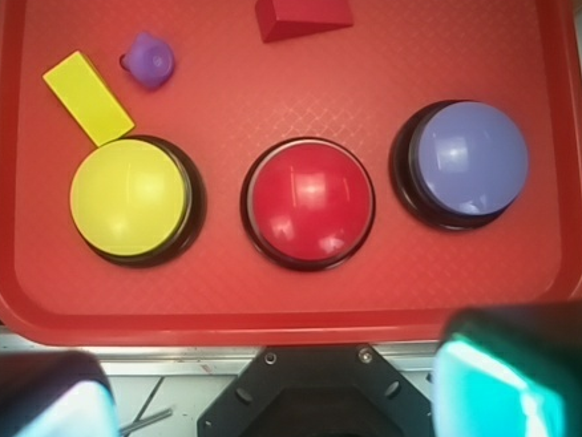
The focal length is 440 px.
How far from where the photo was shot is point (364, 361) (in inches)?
10.90

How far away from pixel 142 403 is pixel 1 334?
0.368ft

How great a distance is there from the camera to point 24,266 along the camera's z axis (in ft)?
0.96

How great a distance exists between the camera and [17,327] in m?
0.28

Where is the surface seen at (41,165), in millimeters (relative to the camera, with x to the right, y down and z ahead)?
(-174, -37, 297)

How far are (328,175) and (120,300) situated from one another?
0.534 feet

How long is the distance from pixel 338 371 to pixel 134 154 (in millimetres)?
186

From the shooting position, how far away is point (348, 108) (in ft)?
1.01

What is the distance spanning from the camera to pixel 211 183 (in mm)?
301

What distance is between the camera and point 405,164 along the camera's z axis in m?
0.29

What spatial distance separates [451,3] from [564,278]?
215 mm

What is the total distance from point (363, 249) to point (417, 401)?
102 millimetres

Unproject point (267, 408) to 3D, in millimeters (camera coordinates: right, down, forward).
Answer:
(-14, 114, 260)

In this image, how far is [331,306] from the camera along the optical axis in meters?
0.30

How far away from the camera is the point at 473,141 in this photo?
27.7 cm

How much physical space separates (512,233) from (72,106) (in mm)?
319

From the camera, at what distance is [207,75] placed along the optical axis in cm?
30.6

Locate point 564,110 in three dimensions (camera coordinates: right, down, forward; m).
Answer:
(0.198, -0.078, 0.311)
